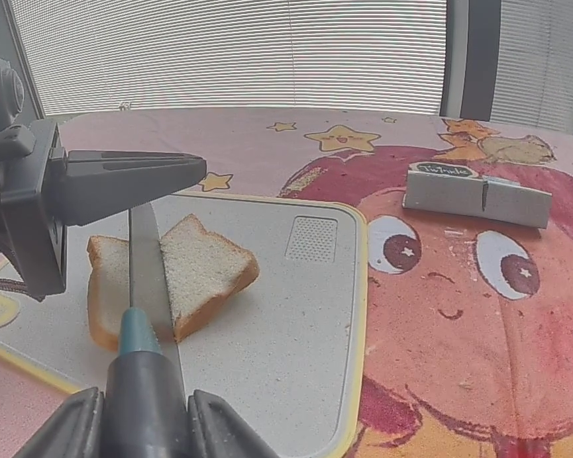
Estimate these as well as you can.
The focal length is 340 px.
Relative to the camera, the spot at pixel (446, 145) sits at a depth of 0.393 m.
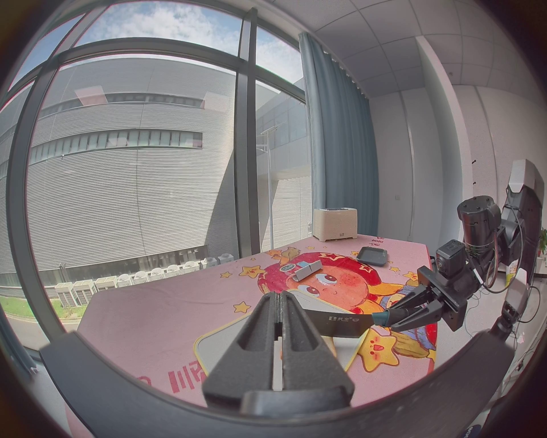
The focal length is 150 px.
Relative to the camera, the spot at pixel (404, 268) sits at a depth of 0.375 m.
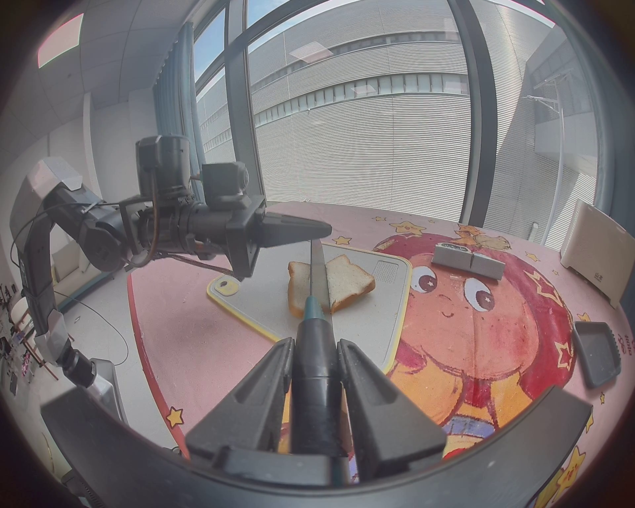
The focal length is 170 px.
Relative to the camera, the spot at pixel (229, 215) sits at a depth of 0.143 m.
